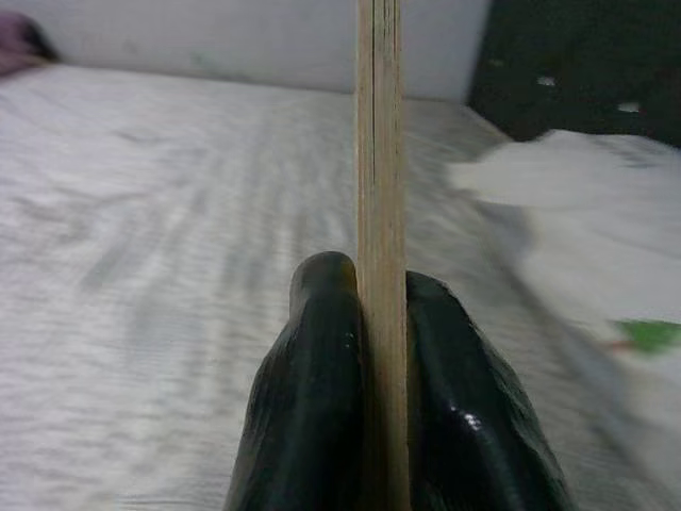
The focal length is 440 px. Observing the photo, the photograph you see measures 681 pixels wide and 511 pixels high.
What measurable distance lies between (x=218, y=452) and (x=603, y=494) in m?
0.304

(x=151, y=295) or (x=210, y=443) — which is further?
(x=151, y=295)

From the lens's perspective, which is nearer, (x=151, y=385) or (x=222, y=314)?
(x=151, y=385)

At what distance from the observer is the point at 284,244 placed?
58.5 centimetres

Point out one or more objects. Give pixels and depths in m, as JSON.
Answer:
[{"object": "book", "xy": [379, 160], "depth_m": 0.080}]

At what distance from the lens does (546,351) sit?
1.557 feet

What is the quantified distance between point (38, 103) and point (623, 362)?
3.817 feet

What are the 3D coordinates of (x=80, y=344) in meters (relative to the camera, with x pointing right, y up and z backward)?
(-0.242, -0.083, -0.398)

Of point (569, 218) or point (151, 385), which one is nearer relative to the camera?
point (151, 385)

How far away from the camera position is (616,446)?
36.8 cm

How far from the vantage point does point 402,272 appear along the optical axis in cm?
7.4

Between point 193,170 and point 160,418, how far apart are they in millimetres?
499

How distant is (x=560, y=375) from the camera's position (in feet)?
1.467

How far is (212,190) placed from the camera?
69.4 cm

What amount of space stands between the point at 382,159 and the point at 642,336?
0.382 meters

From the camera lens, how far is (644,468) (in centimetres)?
33.8

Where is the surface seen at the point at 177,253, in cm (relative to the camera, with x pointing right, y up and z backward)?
(-20.6, 0.0, -53.5)

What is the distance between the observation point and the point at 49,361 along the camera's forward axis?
0.378m
